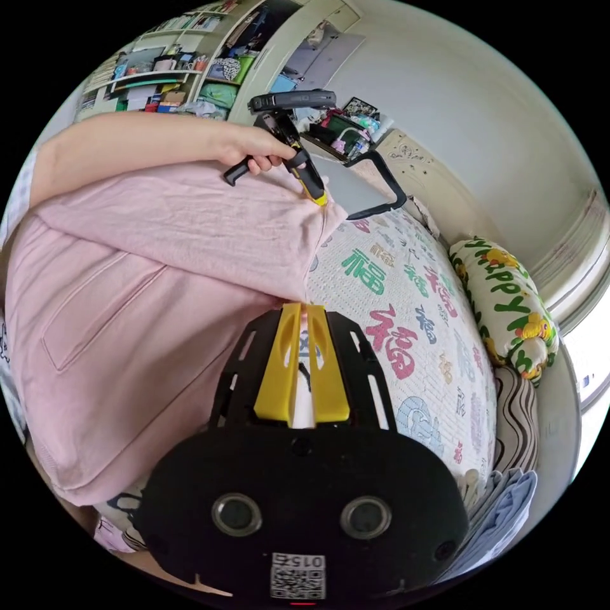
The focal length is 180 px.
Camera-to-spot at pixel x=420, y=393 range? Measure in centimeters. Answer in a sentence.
It's roughly 23.6 cm from the lens.
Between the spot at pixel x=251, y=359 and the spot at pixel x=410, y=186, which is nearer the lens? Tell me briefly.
Should be the spot at pixel x=251, y=359.
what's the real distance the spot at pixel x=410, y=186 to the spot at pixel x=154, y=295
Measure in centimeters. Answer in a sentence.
They're about 209.7 cm apart.
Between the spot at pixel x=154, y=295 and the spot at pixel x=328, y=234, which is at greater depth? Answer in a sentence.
It would be the spot at pixel x=328, y=234.
